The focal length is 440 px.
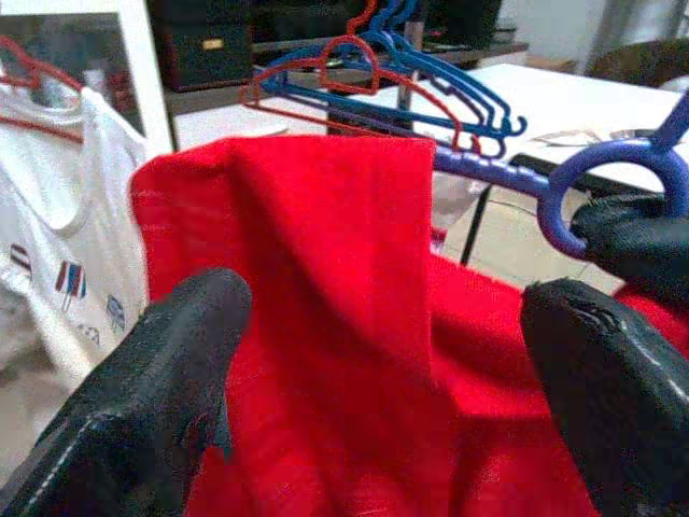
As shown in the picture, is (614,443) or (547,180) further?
(547,180)

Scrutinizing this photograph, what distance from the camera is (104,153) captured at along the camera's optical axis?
346mm

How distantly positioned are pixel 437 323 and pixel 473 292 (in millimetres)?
18

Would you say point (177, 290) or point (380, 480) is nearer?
point (177, 290)

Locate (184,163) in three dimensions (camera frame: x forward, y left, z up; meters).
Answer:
(0.175, 0.066, 0.038)

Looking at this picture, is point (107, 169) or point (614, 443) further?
point (107, 169)

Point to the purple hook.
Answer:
(604, 194)

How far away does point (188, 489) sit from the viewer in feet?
0.223

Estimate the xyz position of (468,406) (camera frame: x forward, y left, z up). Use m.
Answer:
(0.157, -0.043, -0.053)

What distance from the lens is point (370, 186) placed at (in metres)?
0.150

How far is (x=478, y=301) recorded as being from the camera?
159mm

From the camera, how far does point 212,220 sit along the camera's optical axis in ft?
0.600

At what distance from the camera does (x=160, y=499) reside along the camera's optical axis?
6.2 centimetres

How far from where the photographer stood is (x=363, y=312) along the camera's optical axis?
15.8 cm

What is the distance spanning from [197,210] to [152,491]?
5.44 inches

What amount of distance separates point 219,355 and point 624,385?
6.8 cm

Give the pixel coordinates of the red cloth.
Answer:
(322, 324)

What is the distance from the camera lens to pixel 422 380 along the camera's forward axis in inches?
6.31
